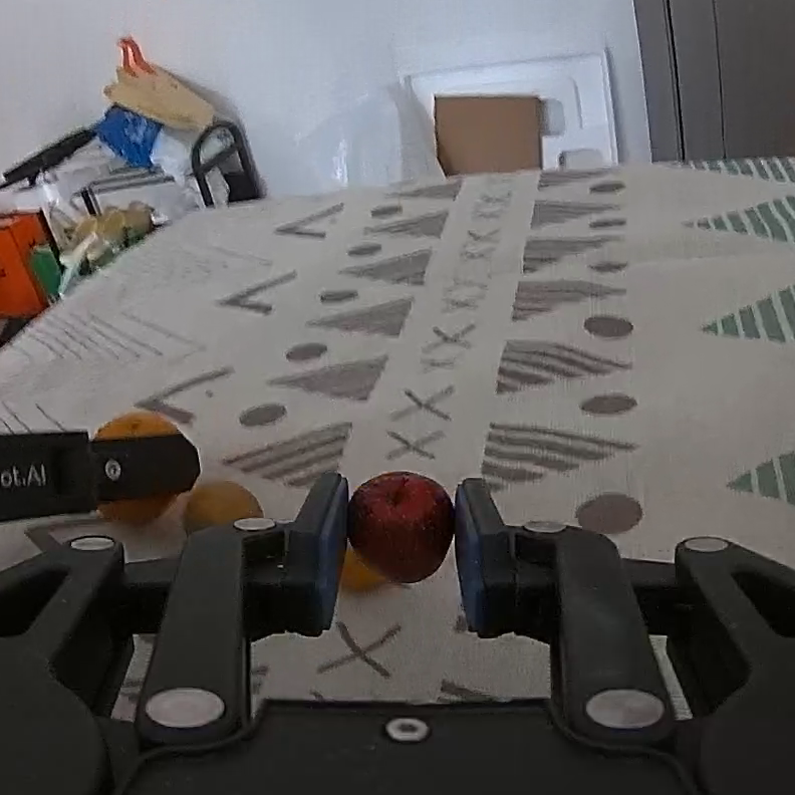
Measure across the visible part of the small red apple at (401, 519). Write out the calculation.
Real size ≈ 1.9 cm
Edge pixels: (401, 473), (401, 583)
Size in the image = 583 − 473 = 110 px
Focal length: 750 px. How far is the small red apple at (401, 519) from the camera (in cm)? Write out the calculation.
Distance from the camera = focal length × real size / size in the image = 750 × 1.9 / 110 = 13.0 cm
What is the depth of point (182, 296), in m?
0.404
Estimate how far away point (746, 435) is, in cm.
21.5
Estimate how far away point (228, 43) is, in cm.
174.6
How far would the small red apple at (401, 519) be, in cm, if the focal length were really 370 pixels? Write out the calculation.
Distance from the camera = focal length × real size / size in the image = 370 × 1.9 / 110 = 6.4 cm
